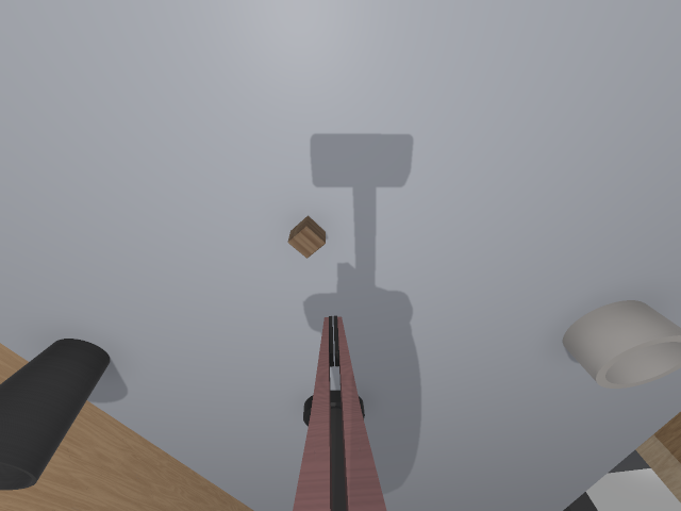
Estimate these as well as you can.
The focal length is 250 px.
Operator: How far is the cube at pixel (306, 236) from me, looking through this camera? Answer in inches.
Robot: 7.7 inches.
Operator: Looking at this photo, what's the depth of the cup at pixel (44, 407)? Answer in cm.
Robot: 22.6 centimeters.
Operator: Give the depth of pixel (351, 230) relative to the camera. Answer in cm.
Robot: 21.8 centimeters.
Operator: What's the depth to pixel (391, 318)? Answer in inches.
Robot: 11.1 inches.
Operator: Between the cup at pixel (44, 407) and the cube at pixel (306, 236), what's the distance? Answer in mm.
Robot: 283 millimeters.
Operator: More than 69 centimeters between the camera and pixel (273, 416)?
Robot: No.
